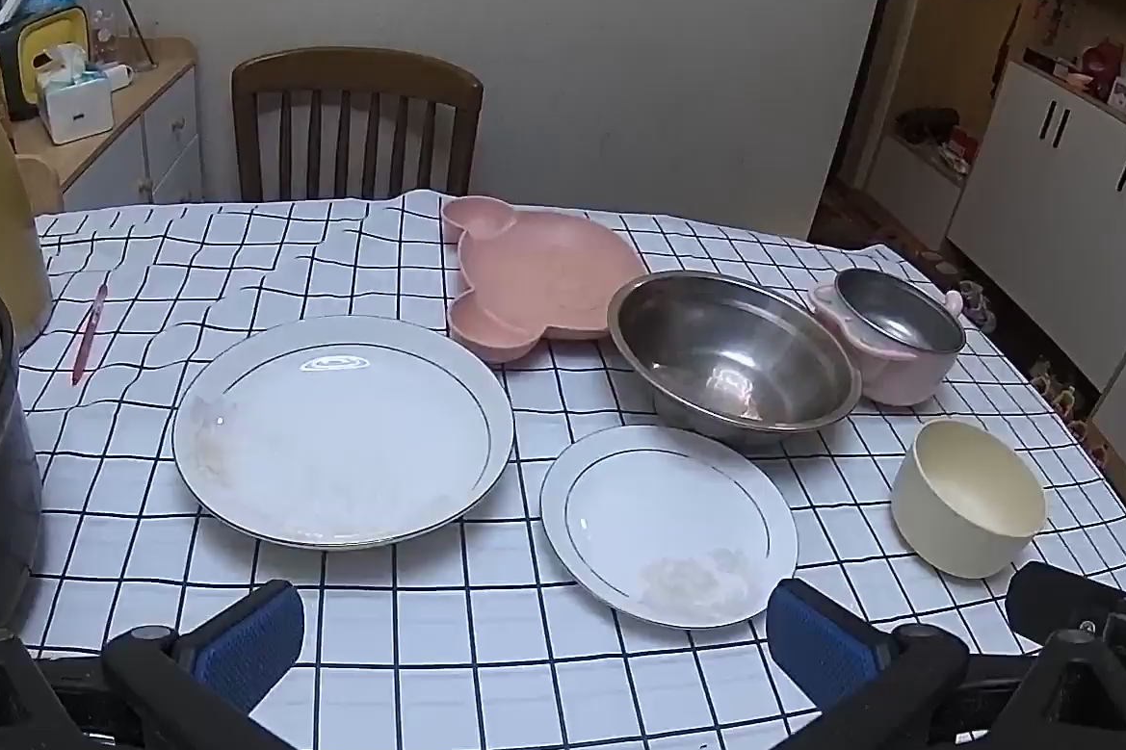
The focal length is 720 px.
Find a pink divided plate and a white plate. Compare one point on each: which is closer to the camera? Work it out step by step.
Pink divided plate: pixel (541, 273), depth ≈ 63.0 cm
White plate: pixel (338, 429), depth ≈ 45.1 cm
Compare the depths: 45.1 < 63.0
Answer: white plate
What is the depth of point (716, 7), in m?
1.186
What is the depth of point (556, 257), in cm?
64.9
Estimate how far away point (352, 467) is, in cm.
43.0
